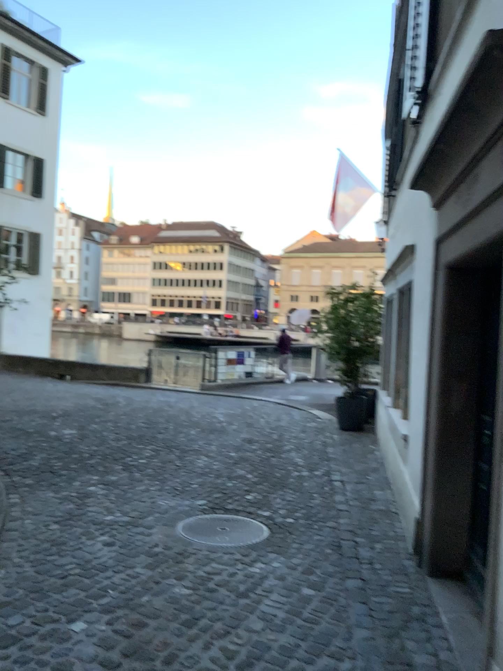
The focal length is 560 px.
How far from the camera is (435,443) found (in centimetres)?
357

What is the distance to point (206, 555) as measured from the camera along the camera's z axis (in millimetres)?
3697

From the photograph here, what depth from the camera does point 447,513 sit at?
350 centimetres

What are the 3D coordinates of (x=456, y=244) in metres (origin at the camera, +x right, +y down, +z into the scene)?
(1.13, -0.46, 3.09)

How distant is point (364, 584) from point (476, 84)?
2.81 metres

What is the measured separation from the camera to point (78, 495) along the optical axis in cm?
466

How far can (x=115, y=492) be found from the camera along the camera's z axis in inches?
190

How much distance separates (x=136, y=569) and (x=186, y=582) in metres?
0.34

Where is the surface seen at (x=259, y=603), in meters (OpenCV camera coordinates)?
(0.05, 1.51, 3.09)

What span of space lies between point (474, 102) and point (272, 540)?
3105mm

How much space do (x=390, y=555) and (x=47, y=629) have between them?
2.31 m

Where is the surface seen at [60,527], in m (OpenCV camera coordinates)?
(-1.35, 1.41, 3.99)

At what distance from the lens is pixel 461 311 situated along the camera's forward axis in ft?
11.7

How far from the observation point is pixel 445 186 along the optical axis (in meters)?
3.28

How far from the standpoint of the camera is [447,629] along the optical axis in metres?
2.94

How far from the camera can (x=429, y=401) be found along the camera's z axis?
3695mm
